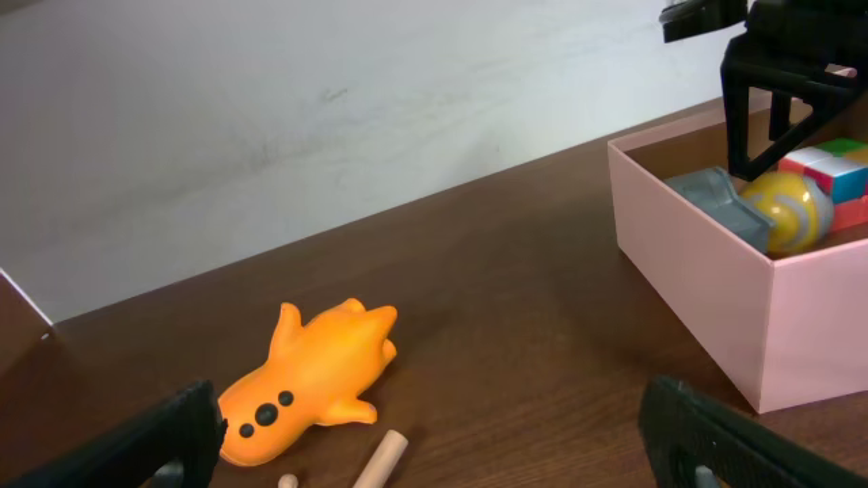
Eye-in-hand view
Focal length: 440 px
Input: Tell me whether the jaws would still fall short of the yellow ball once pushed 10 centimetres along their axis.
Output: yes
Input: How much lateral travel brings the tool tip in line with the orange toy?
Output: left by 7.3 centimetres
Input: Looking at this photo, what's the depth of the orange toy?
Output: 30.9 centimetres
